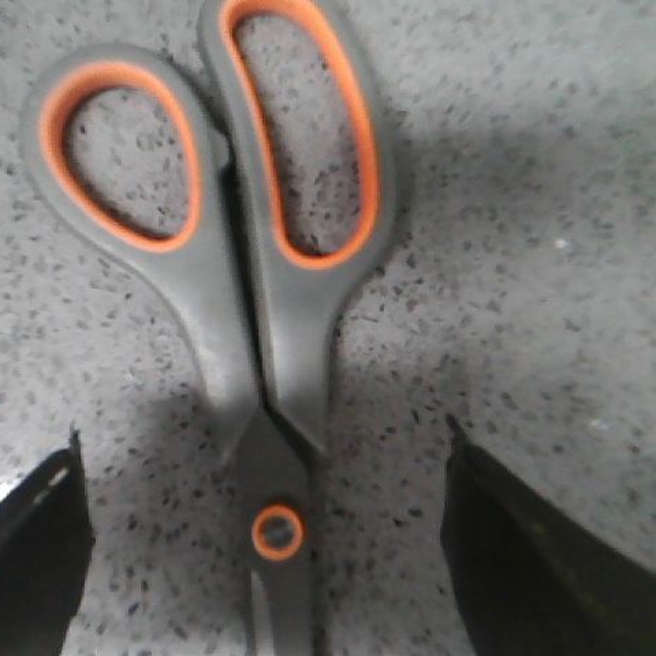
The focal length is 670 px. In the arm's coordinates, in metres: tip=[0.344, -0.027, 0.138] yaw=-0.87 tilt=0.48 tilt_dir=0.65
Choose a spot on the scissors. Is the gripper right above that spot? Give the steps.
Scissors: at (264, 375)
Where the gripper would land: (271, 476)
Gap right in the image ≈ -0.001 m
Gap up in the image ≈ 0.022 m
Image right, in the arm's axes = (cos(yaw), sin(yaw)) = (cos(-0.87), sin(-0.87)) = (0.645, -0.764)
Image up, in the arm's axes = (-sin(yaw), cos(yaw)) = (0.764, 0.645)
Move = gap right × image right + gap up × image up = -0.001 × (0.645, -0.764) + 0.022 × (0.764, 0.645) = (0.016, 0.015) m
New position = tip + move = (0.344, -0.027) + (0.016, 0.015) = (0.360, -0.012) m
Length of the move = √(0.016² + 0.015²) = 0.022 m
Lined up (within 0.02 m)? 0.022 ≥ 0.02, so no
